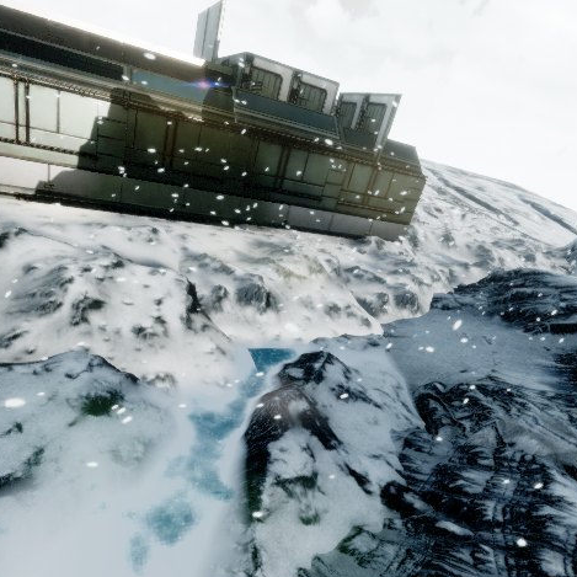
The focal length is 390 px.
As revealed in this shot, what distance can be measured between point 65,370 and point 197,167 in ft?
26.0

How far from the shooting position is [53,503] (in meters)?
3.78

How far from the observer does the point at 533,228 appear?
107ft

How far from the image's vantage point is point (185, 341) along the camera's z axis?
270 inches

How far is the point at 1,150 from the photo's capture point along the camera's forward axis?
30.5 ft

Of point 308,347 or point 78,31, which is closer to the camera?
point 308,347

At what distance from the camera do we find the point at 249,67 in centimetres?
1308

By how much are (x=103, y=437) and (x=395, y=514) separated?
3.69m

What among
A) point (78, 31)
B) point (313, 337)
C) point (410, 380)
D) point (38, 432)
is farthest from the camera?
point (78, 31)

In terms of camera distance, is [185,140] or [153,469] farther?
[185,140]

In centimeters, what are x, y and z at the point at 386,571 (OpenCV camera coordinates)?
(96, 280, 383)

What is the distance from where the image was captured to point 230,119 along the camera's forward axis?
12.0 m

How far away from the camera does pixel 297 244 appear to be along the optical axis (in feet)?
41.5

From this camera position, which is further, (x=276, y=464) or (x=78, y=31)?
(x=78, y=31)

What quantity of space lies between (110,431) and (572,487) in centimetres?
545

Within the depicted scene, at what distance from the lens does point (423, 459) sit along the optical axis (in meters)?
5.75

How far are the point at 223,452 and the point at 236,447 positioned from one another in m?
0.21

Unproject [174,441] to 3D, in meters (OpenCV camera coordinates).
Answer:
(-1.57, 2.08, 5.10)

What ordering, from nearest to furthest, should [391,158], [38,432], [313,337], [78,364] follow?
[38,432]
[78,364]
[313,337]
[391,158]

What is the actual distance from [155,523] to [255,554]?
1.20 meters

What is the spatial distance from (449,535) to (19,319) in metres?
6.56

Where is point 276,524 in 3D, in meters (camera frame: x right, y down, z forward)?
(-0.14, 2.61, 4.18)

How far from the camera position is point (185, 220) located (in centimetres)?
1208
